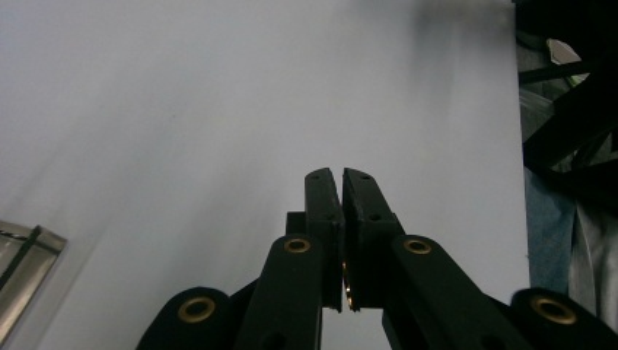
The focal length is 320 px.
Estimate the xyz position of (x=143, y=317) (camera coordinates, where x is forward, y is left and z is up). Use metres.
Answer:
(0.154, 0.081, -0.070)

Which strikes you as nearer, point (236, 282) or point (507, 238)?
point (236, 282)

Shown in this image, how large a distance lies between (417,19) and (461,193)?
0.576ft

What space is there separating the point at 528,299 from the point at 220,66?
22.1 cm

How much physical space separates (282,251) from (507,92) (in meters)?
0.300

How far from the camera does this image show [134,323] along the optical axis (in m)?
0.152

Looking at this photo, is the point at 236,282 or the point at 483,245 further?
the point at 483,245

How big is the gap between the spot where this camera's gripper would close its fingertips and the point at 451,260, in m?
0.052

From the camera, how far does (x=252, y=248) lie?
0.587 ft

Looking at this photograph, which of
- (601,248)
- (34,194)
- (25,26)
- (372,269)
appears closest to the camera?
(372,269)

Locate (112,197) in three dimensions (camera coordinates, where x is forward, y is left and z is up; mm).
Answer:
(173, 108, -12)

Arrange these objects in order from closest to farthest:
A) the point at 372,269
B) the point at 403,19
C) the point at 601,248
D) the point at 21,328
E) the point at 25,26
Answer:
the point at 372,269 < the point at 21,328 < the point at 25,26 < the point at 403,19 < the point at 601,248

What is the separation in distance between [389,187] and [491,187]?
8.5cm

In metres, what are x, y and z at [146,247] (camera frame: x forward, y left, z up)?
(0.167, 0.086, -0.038)

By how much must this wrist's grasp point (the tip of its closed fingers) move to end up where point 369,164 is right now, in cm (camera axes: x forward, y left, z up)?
(10.7, -3.2, 1.5)

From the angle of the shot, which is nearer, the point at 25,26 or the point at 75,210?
the point at 75,210

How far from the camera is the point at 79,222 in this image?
165 mm

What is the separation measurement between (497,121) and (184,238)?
260mm

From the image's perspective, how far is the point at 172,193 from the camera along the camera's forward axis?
7.14 inches

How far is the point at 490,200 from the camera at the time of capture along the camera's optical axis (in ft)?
0.759

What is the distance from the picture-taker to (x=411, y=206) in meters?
0.214

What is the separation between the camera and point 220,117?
0.684ft

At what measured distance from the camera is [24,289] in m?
0.137

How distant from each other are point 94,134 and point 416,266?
196 mm

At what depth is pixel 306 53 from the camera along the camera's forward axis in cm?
24.9

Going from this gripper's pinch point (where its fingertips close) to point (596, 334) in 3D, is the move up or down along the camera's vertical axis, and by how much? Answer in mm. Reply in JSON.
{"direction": "down", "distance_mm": 18}

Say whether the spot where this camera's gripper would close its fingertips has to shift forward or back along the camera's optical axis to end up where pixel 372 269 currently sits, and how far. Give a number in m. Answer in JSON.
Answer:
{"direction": "back", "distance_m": 0.035}
